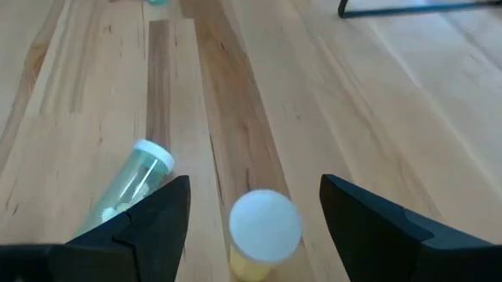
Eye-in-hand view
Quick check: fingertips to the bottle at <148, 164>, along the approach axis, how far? around 4.8 cm
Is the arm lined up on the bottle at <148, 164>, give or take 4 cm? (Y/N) N
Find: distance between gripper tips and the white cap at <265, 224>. around 1.6 cm
